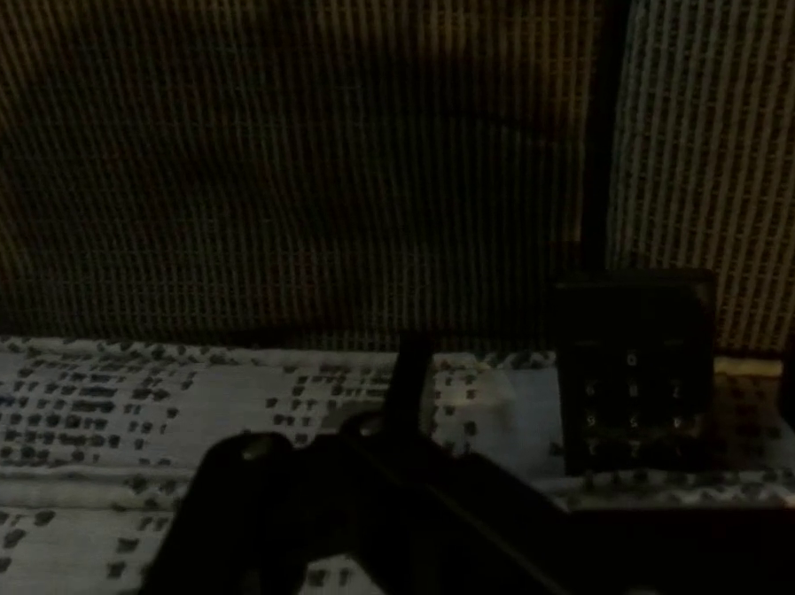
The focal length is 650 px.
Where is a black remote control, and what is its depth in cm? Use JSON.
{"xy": [632, 314], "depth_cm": 19.4}
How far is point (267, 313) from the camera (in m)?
0.295
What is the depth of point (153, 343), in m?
0.284
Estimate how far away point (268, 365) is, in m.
0.274
